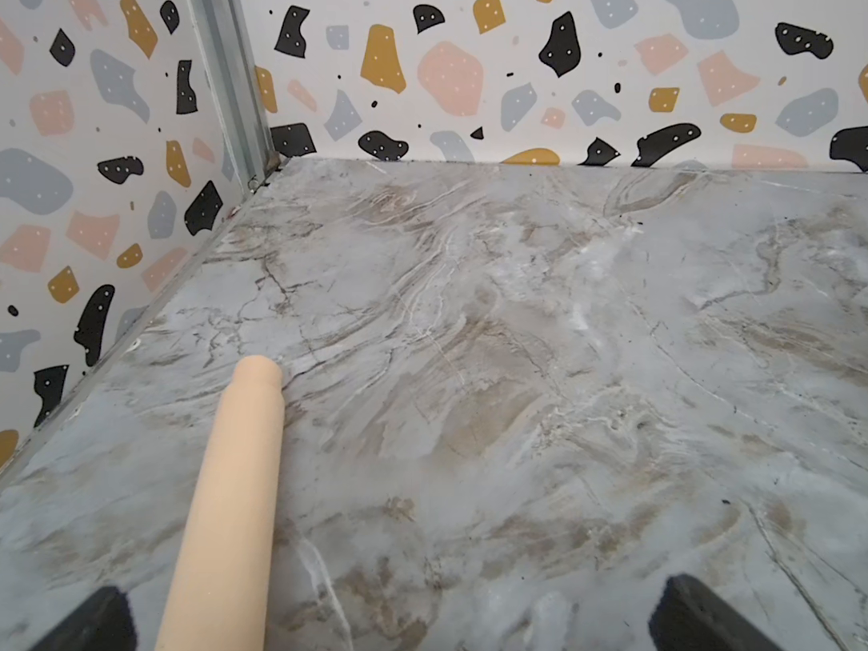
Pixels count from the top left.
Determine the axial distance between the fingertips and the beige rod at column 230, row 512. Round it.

~9 cm.

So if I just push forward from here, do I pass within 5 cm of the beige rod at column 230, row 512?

Nope.

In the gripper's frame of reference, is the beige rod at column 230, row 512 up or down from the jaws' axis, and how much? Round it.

Down 7 cm.

